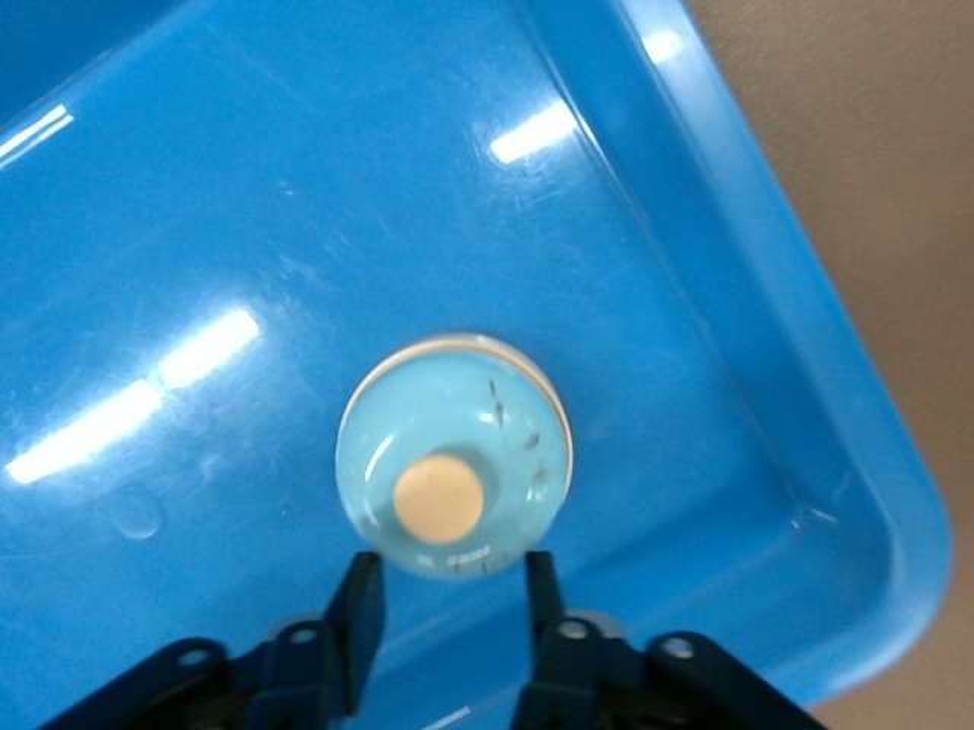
(1) How far across, left or right, is the tray @ column 731, row 303 from the jaws?
Options: 7 cm right | 7 cm left
Solution: 7 cm right
(2) my fingertips and the tan knob @ column 454, row 478: how far apart?
Options: 4 cm | 10 cm
Solution: 4 cm
